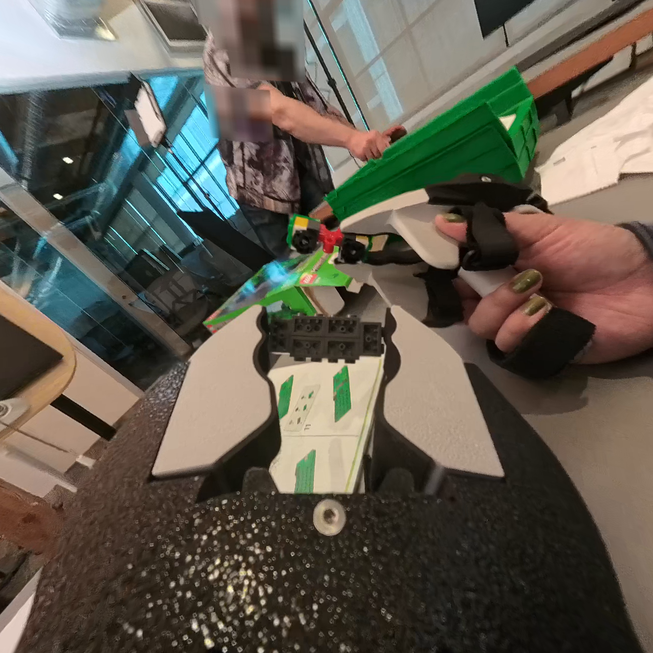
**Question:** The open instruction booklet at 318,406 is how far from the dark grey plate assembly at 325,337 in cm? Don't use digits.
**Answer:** sixteen centimetres

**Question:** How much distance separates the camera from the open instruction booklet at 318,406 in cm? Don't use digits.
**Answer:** twenty-seven centimetres

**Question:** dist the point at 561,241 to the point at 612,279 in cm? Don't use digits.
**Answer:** three centimetres

